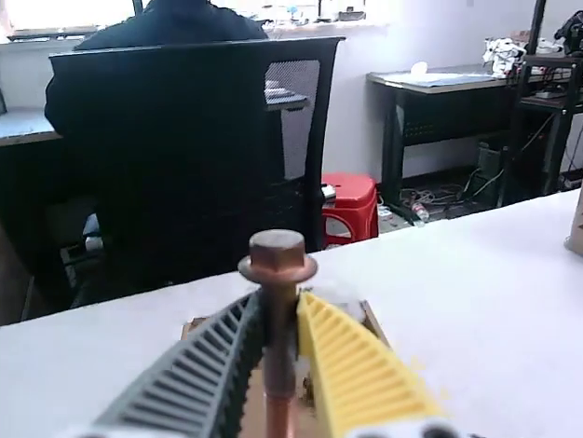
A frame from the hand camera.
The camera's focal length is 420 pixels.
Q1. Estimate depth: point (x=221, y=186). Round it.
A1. 0.8 metres

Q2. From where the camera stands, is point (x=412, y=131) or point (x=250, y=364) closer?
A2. Point (x=250, y=364)

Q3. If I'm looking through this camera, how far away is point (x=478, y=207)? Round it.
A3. 2.3 metres

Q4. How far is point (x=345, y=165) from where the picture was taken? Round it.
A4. 2.5 metres

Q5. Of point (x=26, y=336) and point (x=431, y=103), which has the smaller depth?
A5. Point (x=26, y=336)

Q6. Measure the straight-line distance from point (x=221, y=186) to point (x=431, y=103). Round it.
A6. 1.7 metres

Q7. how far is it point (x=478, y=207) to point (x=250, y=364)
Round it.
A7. 2.4 metres

